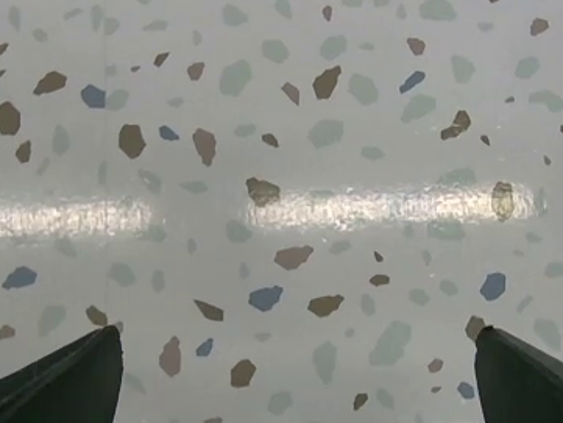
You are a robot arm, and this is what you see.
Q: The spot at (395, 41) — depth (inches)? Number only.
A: 13
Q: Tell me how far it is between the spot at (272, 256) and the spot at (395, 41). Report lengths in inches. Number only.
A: 5
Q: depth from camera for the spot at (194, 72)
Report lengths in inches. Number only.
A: 14
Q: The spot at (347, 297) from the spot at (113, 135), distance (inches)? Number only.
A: 6
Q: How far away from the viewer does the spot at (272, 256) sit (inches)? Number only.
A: 13
